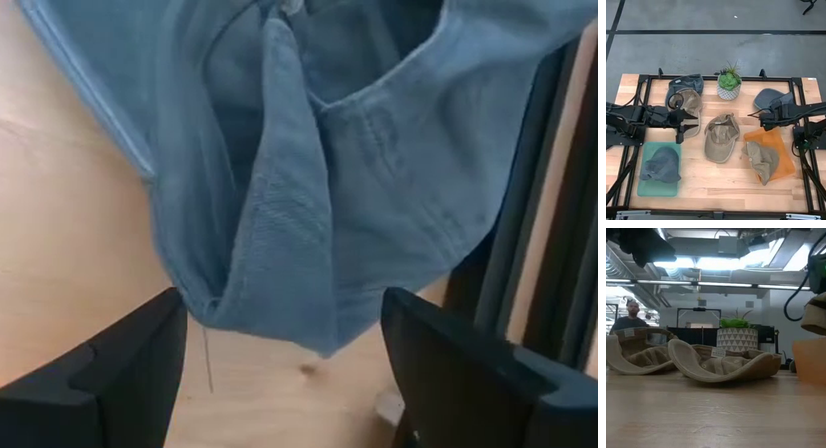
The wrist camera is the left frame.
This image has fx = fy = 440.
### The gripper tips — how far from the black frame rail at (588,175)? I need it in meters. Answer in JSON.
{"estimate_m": 0.206}

